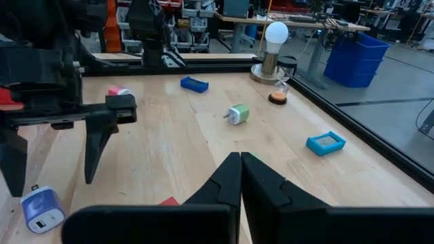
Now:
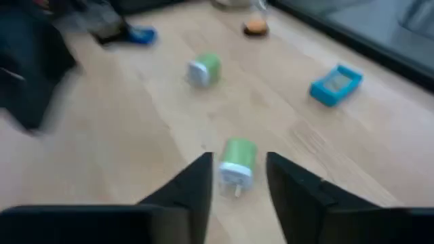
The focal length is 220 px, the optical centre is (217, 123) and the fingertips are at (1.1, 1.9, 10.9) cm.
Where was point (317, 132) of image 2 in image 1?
[305, 167]
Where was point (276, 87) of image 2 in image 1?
[283, 136]
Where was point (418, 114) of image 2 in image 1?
[382, 174]
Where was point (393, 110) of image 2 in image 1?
[364, 168]
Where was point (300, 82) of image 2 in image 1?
[301, 136]
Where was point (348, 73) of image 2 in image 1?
[336, 137]
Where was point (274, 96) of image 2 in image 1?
[281, 141]
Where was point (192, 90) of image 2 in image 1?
[226, 124]
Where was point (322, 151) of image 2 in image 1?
[306, 178]
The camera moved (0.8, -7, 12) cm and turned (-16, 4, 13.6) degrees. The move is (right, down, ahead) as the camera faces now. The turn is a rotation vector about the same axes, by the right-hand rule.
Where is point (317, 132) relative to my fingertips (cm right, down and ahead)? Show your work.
Match in image 1: (305, 167)
Lens distortion: small
With the camera's turn undone = (305, 167) rotated by (16, -4, -13.6) degrees = (288, 86)
Shift in y = 86 - 132 = -46 px
Pixels from centre = 86 - 123 = -37 px
Depth = (focal length * move down - pixels from centre * move ahead) / shift = (220 * (-7) - (-37) * 12) / (-46) = (-1540 - (-444)) / (-46) = -1096 / (-46) = 23.8 cm
Right of the camera = (x - centre x) * depth / focal length = (317 - 217) * 23.8 / 220 = 10.8 cm
Down from the camera = (y - centre y) * depth / focal length = (132 - 123) * 23.8 / 220 = 1.0 cm
Offset = (right, down, depth) - fingertips = (10.8, 1.0, 23.8) - (1.1, 1.9, 10.9) = (9.7, -0.9, 12.9) cm
If I closed now, would that point be between the fingertips? no
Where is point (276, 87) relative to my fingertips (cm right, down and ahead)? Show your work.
Match in image 1: (283, 136)
Lens distortion: small
With the camera's turn undone = (283, 136) rotated by (16, -4, -13.6) degrees = (262, 60)
Shift in y = 60 - 87 = -27 px
Pixels from centre = 60 - 123 = -63 px
Depth = (focal length * move down - pixels from centre * move ahead) / shift = (220 * (-7) - (-63) * 12) / (-27) = (-1540 - (-756)) / (-27) = -784 / (-27) = 29.0 cm
Right of the camera = (x - centre x) * depth / focal length = (276 - 217) * 29.0 / 220 = 7.8 cm
Down from the camera = (y - centre y) * depth / focal length = (87 - 123) * 29.0 / 220 = -4.7 cm
Offset = (right, down, depth) - fingertips = (7.8, -4.7, 29.0) - (1.1, 1.9, 10.9) = (6.7, -6.6, 18.1) cm
If I closed now, would that point be between the fingertips? no
